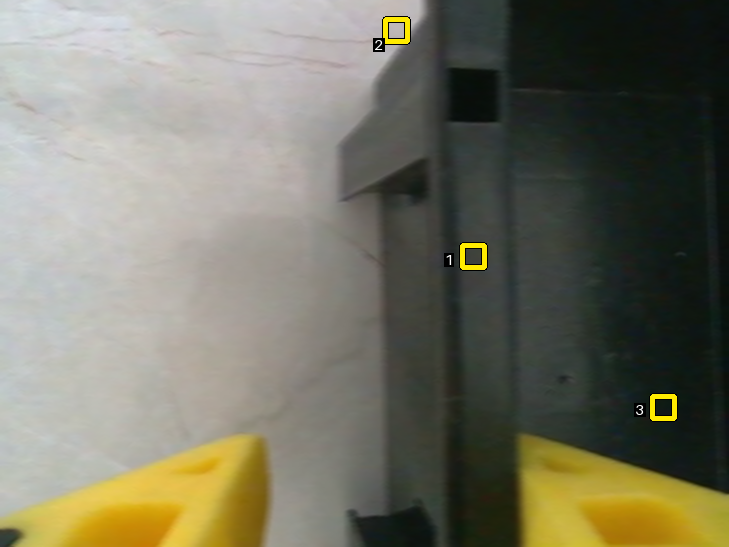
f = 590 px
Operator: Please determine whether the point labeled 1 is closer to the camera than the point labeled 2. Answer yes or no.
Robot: yes
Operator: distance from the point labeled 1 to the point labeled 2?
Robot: The distance is about 10.0 cm.
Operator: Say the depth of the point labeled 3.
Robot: The point labeled 3 sits about 15.5 cm away.
